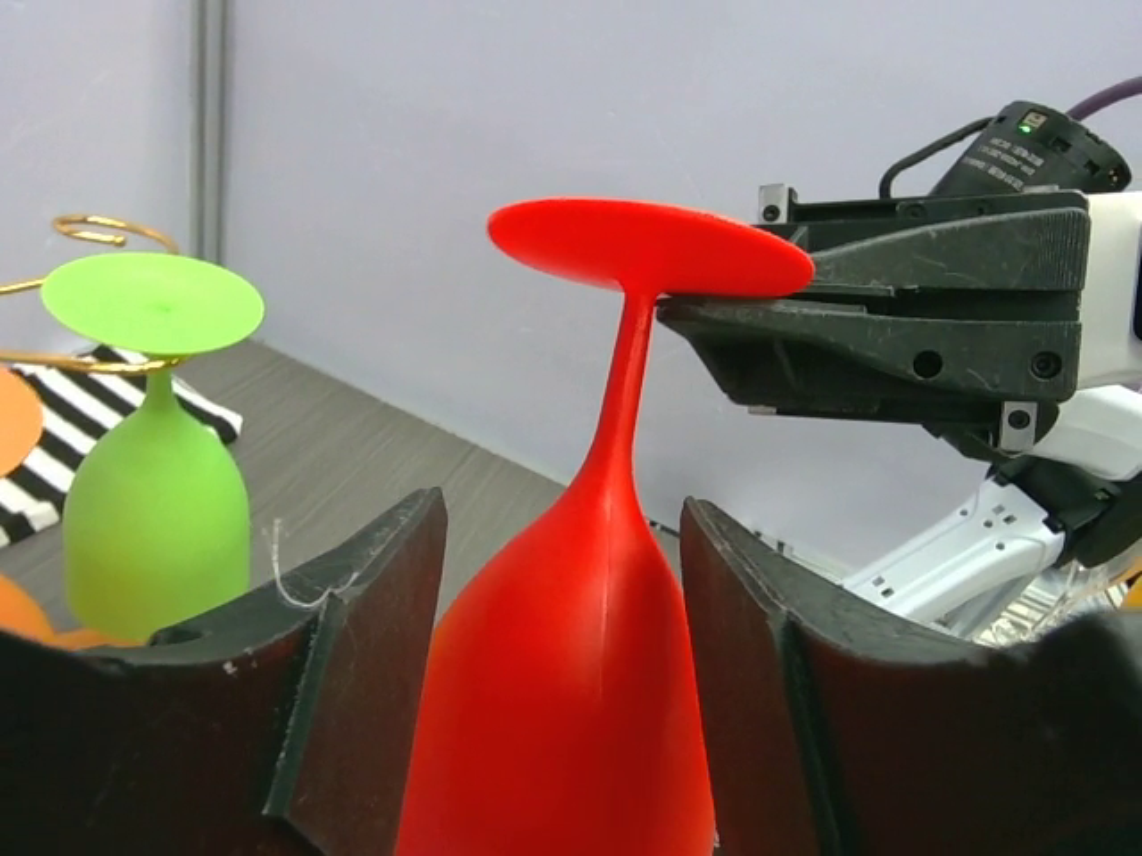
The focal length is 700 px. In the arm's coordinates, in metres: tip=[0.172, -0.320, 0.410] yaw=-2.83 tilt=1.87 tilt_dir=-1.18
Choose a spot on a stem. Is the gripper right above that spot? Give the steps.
Stem: at (612, 446)
Spot straight below the gripper: (560, 513)
Offset right in the image ≈ 0.009 m
Offset up in the image ≈ 0.012 m
Image right, in the arm's axes = (cos(yaw), sin(yaw)) = (cos(-2.83), sin(-2.83)) = (-0.952, -0.307)
Image up, in the arm's axes = (-sin(yaw), cos(yaw)) = (0.307, -0.952)
Move = offset right × image right + offset up × image up = 0.009 × (-0.952, -0.307) + 0.012 × (0.307, -0.952) = (-0.005, -0.014) m
Target = tip + move = (0.172, -0.320) + (-0.005, -0.014) = (0.167, -0.334) m
Length of the move = √((-0.005)² + (-0.014)²) = 0.015 m
Lined up (within 0.02 m)? 0.015 < 0.02, so yes
